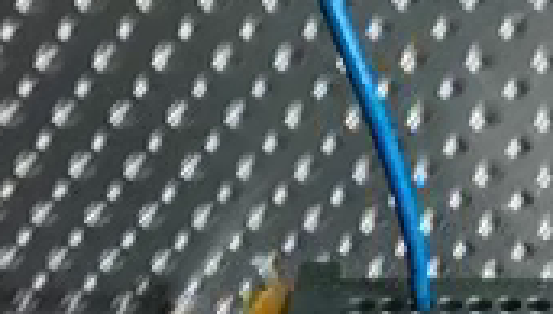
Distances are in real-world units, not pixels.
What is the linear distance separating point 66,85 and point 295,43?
0.081 m

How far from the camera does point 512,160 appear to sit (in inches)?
11.79

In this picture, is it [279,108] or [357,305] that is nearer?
[357,305]

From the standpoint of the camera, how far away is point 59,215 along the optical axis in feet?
1.193

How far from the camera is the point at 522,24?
280mm

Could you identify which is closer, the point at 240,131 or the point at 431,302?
the point at 431,302

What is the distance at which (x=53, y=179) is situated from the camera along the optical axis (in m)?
0.356

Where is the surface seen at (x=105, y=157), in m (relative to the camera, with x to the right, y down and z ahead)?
(-0.057, 0.000, 0.344)

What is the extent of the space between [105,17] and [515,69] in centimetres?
12.8

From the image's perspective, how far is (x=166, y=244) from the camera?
35.7cm

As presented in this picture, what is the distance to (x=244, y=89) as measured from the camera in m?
0.315

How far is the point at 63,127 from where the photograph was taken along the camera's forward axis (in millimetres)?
344

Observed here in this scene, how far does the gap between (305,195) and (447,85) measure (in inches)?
2.52

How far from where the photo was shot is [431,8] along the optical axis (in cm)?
28.3

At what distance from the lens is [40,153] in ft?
1.155

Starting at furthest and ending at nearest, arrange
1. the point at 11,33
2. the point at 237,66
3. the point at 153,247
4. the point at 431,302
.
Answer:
the point at 153,247, the point at 11,33, the point at 237,66, the point at 431,302

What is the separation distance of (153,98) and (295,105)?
0.047 meters

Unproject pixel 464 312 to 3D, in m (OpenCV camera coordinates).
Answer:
(0.024, 0.020, 0.125)

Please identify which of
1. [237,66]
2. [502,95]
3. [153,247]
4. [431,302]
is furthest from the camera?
[153,247]

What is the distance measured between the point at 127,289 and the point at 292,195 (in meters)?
0.082

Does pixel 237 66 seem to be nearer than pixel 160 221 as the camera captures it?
Yes

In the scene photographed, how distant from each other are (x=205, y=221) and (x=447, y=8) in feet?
0.395

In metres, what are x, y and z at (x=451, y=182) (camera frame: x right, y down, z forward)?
(0.056, 0.008, 0.310)
